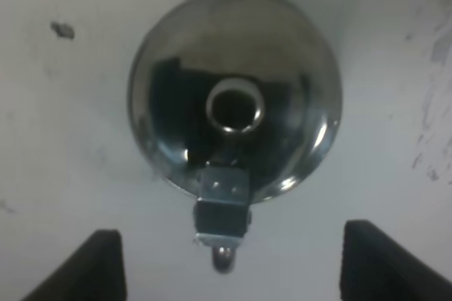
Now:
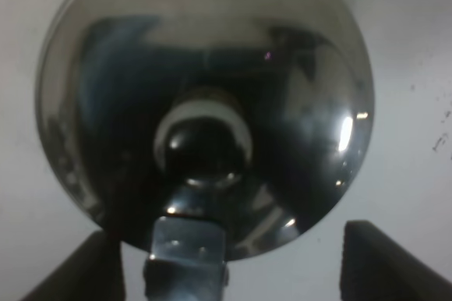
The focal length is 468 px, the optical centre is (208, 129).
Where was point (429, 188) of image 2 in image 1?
[412, 200]
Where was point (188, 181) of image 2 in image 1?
[225, 129]
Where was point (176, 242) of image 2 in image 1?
[216, 184]
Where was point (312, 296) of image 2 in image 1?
[321, 300]
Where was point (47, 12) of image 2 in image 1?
[113, 62]
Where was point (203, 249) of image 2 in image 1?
[234, 189]
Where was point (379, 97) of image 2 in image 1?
[365, 124]
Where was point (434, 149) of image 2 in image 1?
[413, 167]
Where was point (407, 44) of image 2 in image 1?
[383, 83]
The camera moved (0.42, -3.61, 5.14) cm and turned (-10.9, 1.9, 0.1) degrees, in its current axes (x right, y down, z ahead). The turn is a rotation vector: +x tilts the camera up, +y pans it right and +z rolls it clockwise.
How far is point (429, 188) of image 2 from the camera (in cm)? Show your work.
In image 1: (412, 200)
Lens distortion: small
With the camera's turn undone = (412, 200) rotated by (10.9, -1.9, -0.1) degrees = (392, 110)
Disparity in y = 110 − 188 = -78 px
Pixels from centre = 110 − 129 = -19 px
Depth = (focal length × move down − pixels from centre × move ahead) ÷ disparity = (468 × (-3.61) − (-19) × 5.14) ÷ (-78) = (-1689.48 − (-97.66)) ÷ (-78) = -1591.82 ÷ (-78) = 20.4 cm
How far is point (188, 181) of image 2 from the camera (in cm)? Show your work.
In image 1: (225, 129)
Lens distortion: small
With the camera's turn undone = (225, 129) rotated by (10.9, -1.9, -0.1) degrees = (210, 39)
Disparity in y = 39 − 181 = -142 px
Pixels from centre = 39 − 129 = -90 px
Depth = (focal length × move down − pixels from centre × move ahead) ÷ disparity = (468 × (-3.61) − (-90) × 5.14) ÷ (-142) = (-1689.48 − (-462.6)) ÷ (-142) = -1226.88 ÷ (-142) = 8.6 cm
